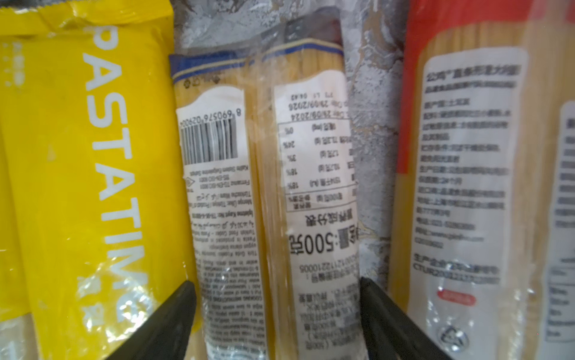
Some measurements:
end effector lateral offset to the dark-blue-ended bag at (264,149) (centimeters): left 0.6
camera depth of the dark-blue-ended bag at (264,149) (centimeters): 8.6
